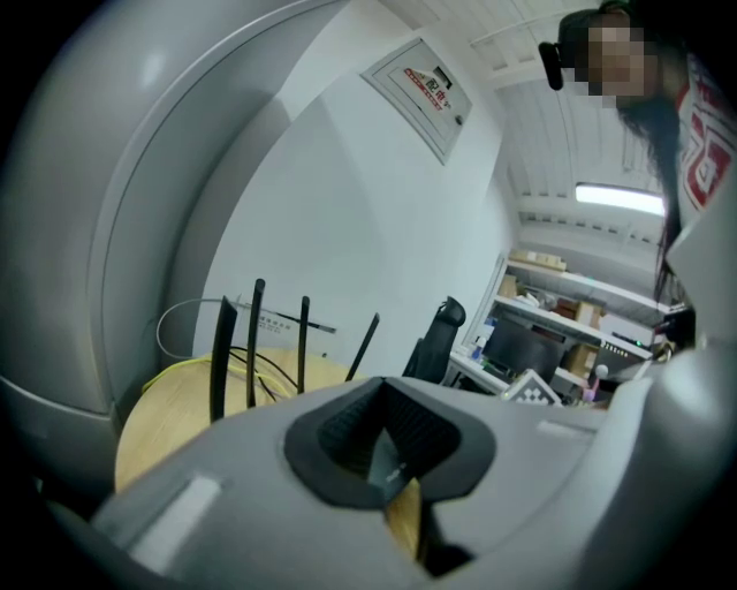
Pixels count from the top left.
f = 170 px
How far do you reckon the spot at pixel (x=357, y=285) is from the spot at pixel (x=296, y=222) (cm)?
25.5
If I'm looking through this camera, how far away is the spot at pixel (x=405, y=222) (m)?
0.572
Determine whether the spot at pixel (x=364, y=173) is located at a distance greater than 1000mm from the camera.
no
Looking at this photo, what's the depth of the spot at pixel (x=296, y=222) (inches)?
15.8
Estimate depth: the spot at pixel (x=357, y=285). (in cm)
54.7
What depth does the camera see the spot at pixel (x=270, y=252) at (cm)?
39.0
